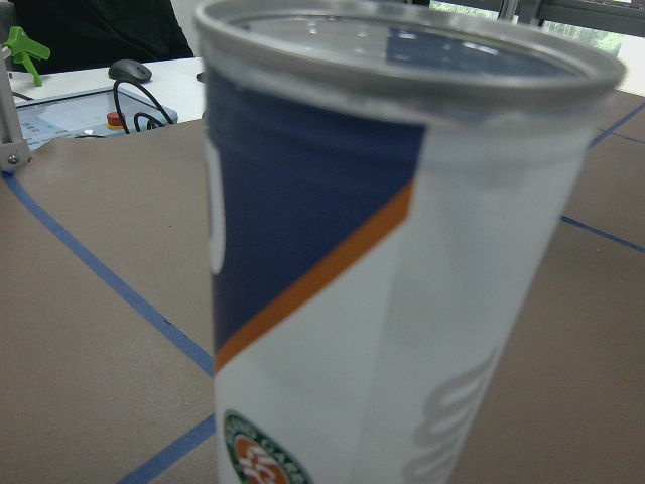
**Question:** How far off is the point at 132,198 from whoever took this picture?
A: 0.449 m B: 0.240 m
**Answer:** A: 0.449 m

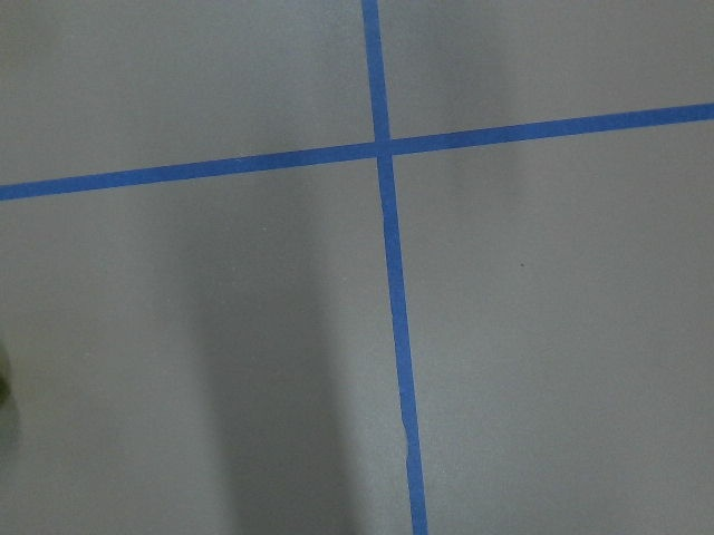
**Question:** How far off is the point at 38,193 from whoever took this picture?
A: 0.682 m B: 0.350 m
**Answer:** B: 0.350 m

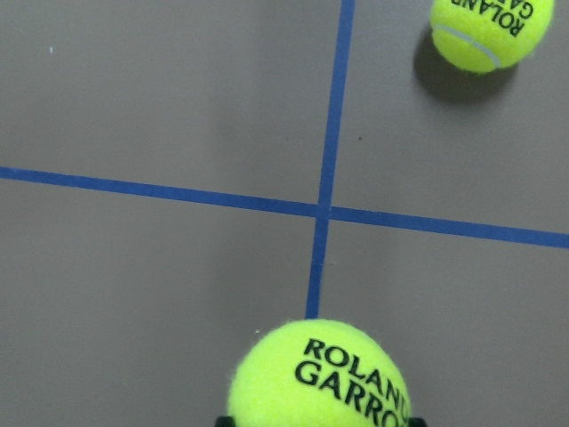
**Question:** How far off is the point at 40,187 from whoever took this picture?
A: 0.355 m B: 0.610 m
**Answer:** A: 0.355 m

